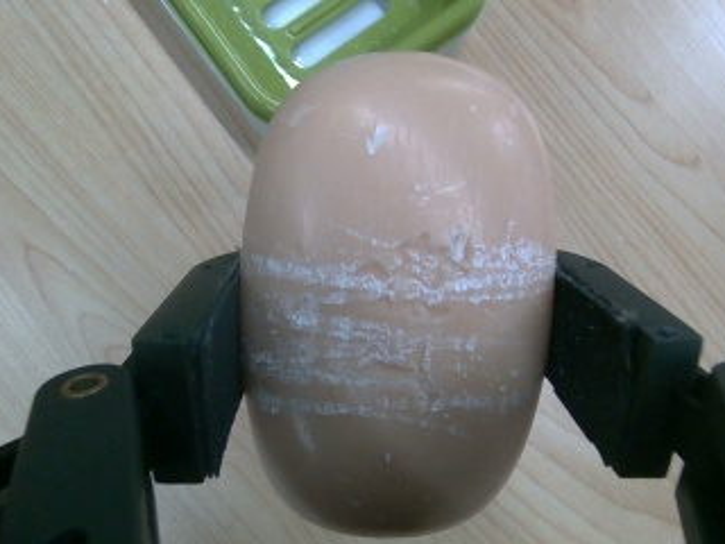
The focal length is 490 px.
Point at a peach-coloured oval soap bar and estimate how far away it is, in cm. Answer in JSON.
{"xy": [397, 261], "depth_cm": 7.1}
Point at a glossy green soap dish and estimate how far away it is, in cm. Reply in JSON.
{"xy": [248, 46], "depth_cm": 15.1}
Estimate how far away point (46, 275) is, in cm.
17.5
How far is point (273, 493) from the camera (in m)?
0.181
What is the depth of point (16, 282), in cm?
17.3
